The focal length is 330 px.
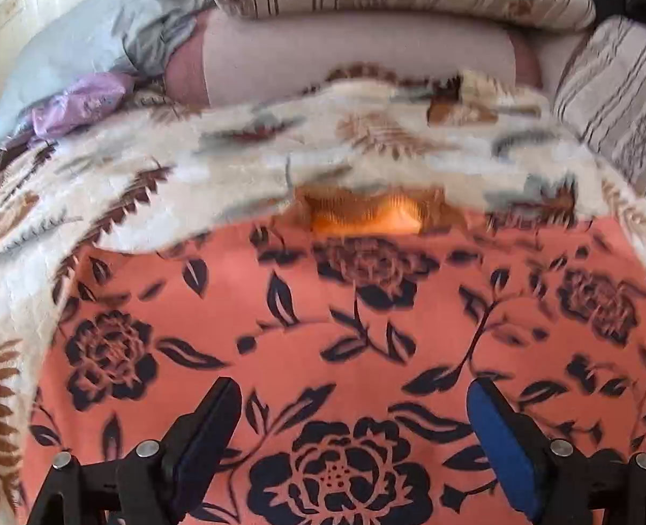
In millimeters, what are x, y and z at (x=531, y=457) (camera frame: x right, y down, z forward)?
(50, 46, 57)

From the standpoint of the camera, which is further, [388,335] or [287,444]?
[388,335]

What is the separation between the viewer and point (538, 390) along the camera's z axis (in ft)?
0.431

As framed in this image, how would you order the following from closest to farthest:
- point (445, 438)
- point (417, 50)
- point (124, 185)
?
point (445, 438) → point (124, 185) → point (417, 50)

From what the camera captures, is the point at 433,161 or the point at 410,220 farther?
the point at 433,161

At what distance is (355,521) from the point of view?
0.330 ft

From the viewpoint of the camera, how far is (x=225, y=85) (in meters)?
0.517

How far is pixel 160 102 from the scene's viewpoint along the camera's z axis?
50.7cm

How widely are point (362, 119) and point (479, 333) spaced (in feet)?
1.185

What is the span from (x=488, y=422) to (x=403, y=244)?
147mm

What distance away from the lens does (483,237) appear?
22.6cm

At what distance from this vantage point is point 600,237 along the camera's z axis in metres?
0.215

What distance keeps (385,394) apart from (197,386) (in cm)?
9.4

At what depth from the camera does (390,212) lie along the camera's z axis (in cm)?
26.2

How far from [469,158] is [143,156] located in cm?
42.5

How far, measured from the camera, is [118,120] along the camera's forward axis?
18.71 inches

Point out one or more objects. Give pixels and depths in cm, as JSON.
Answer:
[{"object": "leaf blanket", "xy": [245, 159], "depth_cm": 35.4}]

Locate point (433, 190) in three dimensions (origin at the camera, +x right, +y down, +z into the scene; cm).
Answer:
(9.2, -6.2, 26.3)
